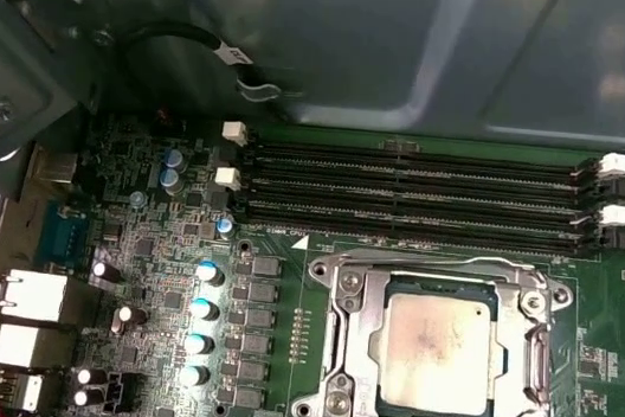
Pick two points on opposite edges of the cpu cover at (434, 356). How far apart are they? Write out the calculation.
Actual size ≈ 8.4 cm
Endpoints: (323, 350), (549, 363)
Apparent size = √((549 - 323)² + (363 - 350)²) = 226 px
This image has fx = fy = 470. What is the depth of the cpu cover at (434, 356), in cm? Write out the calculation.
Depth = focal length · actual size / apparent size = 470 · 8.4 / 226 = 17.5 cm
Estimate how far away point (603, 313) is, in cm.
17.9
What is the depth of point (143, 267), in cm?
19.8
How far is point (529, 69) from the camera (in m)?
0.153
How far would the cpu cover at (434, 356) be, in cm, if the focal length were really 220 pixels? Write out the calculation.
Depth = focal length · actual size / apparent size = 220 · 8.4 / 226 = 8.2 cm
